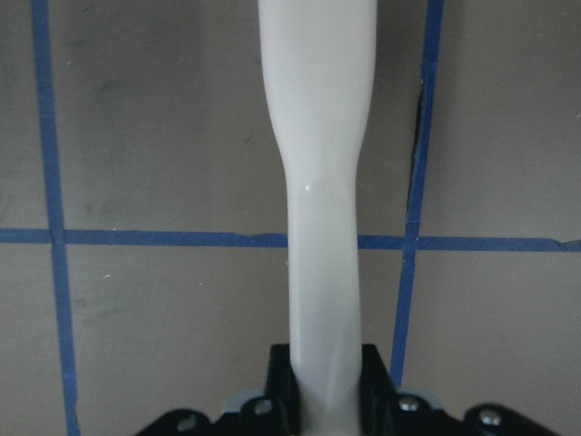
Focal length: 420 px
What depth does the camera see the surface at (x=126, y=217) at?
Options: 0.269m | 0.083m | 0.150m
0.269m
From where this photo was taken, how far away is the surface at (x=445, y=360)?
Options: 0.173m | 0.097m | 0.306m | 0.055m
0.306m
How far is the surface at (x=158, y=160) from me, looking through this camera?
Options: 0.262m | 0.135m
0.262m
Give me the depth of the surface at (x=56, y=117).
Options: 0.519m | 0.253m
0.253m
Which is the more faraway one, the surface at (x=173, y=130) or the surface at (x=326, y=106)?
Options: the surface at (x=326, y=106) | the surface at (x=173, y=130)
the surface at (x=173, y=130)
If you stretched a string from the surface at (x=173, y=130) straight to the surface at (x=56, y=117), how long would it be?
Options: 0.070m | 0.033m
0.070m
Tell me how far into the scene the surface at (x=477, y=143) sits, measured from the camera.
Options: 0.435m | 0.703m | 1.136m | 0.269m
0.269m
